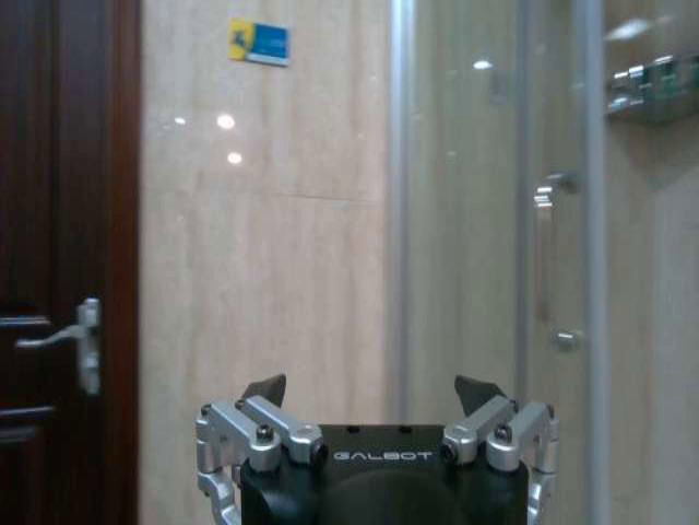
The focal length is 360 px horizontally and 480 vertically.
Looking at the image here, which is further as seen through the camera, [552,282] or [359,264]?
[359,264]

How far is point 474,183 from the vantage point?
557 millimetres

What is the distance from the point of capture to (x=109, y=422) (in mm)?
675

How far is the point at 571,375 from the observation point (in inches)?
15.31

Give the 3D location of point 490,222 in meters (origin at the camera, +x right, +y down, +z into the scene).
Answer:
(0.201, -0.049, 0.510)

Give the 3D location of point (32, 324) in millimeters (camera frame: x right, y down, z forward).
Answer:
(-668, 89, 744)

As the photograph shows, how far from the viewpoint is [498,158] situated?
48.8 centimetres

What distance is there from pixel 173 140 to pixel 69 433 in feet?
1.713

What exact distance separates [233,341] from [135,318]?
7.18 inches

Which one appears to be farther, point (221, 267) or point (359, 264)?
point (359, 264)

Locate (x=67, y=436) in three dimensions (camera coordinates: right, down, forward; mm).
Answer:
(-608, 272, 759)

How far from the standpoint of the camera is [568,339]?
0.392 meters

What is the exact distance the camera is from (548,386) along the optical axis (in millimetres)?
406

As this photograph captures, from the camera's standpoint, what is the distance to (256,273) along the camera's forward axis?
749 mm

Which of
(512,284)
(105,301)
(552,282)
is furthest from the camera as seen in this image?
(105,301)

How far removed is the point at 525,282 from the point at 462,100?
292mm

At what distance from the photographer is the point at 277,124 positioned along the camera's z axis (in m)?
0.762

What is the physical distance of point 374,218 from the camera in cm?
81.2

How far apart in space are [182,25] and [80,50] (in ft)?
0.806

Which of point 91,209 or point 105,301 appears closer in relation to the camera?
point 105,301

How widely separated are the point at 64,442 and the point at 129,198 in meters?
0.431

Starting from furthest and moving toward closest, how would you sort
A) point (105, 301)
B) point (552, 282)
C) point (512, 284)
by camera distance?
1. point (105, 301)
2. point (512, 284)
3. point (552, 282)

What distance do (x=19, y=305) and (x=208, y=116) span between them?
0.493 metres
